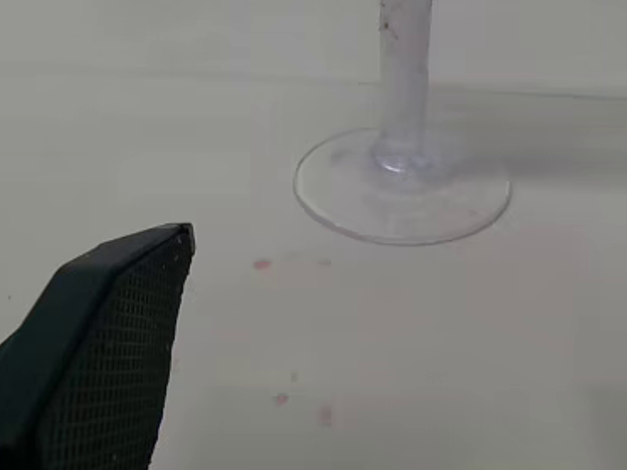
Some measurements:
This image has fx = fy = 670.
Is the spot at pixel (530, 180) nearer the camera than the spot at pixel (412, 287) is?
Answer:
No.
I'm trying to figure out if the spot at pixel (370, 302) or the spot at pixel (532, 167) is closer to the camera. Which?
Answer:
The spot at pixel (370, 302) is closest.
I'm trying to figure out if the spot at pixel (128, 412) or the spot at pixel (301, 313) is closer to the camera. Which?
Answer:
The spot at pixel (128, 412) is in front.
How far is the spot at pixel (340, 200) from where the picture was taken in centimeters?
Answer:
21.9 centimetres.
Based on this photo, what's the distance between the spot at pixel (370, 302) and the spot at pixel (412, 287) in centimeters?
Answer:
It comes to 1.3 centimetres.
